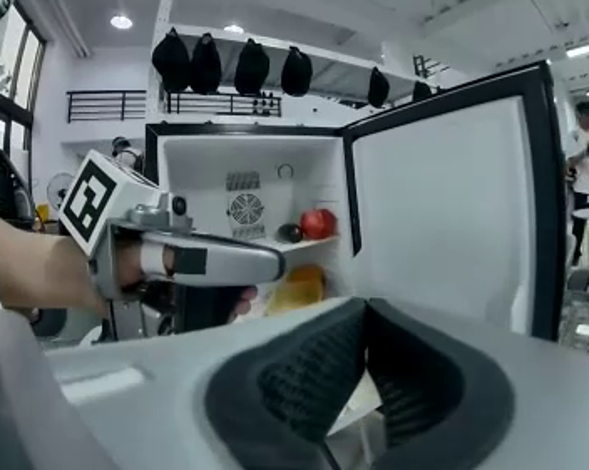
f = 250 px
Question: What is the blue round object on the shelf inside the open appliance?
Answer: The large round object on the shelf is red, not blue, and it looks like a fruit or vegetable.

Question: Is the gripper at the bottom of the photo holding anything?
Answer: Nothing clearly visible

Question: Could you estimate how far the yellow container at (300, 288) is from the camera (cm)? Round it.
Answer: 71

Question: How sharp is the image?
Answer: Somewhat soft and blurry

